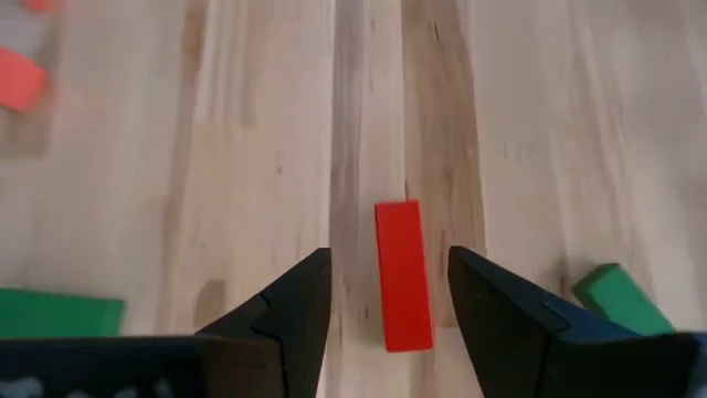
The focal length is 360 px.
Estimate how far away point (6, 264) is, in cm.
21.0
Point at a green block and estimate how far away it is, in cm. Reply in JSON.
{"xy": [40, 314], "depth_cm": 19.1}
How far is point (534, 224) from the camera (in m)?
0.203
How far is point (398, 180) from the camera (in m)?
0.212
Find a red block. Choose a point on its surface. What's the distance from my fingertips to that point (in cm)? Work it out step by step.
Where the fingertips would meet: at (393, 261), depth ≈ 10.9 cm
Red block: at (399, 227), depth ≈ 19.0 cm
Forward = object depth - fingertip depth = 19.0 - 10.9 = 8.1 cm
Right of the fingertips ≈ 1.1 cm
Down from the fingertips ≈ -0.4 cm
Total distance = sqrt(forward^2 + right^2 + down^2) = sqrt(8.1^2 + 1.1^2 + (-0.4)^2) = 8.2 cm
